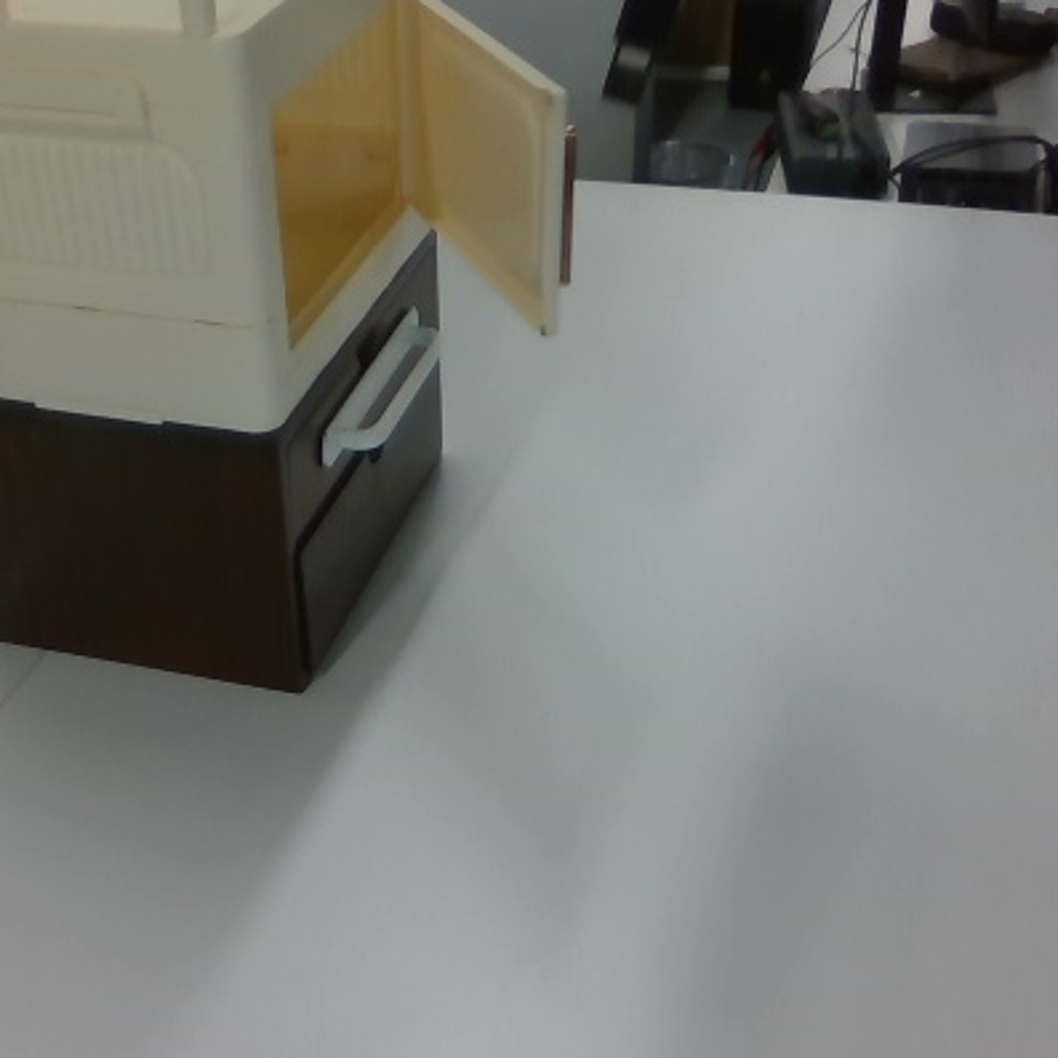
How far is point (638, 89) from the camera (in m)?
0.905
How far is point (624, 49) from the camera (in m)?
0.883
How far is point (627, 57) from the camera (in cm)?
88.7
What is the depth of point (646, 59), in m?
0.891
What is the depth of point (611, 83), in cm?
89.9
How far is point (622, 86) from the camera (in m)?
0.901
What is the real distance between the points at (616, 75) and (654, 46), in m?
0.039
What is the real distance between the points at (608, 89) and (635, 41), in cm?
5.0
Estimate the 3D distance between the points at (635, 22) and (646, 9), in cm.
11.9
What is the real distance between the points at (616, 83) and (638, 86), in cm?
1.4
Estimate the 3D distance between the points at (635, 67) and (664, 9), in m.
0.047
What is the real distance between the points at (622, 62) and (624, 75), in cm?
0.8
